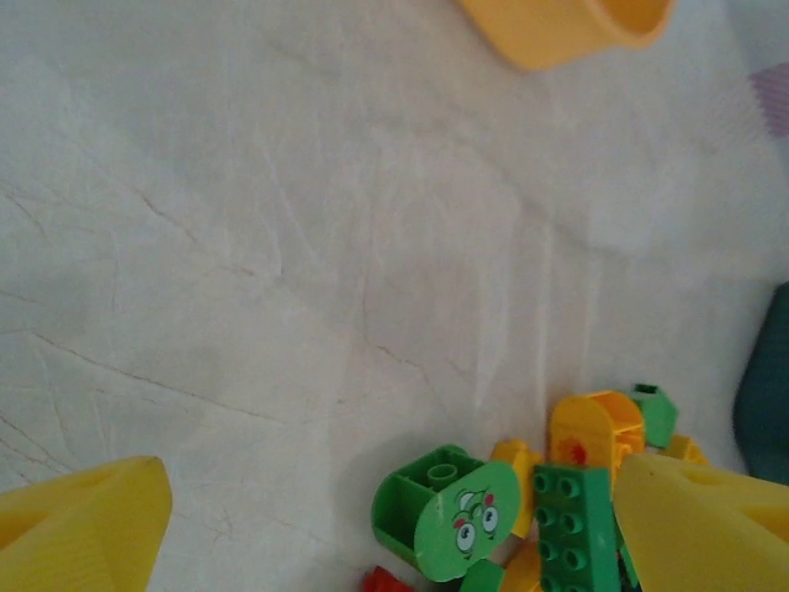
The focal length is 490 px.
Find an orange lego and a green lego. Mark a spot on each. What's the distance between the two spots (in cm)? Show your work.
Orange lego: pixel (598, 426), depth ≈ 25.5 cm
Green lego: pixel (445, 508), depth ≈ 19.5 cm
Gap in the image plane ≈ 9.0 cm
Depth gap = 25.5 − 19.5 = 6.0 cm
Distance = √(gap in the image plane² + depth gap²) = √(9.0² + 6.0²) = 10.8 cm
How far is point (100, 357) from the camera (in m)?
0.153
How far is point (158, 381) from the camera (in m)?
0.163
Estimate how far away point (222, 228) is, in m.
0.176
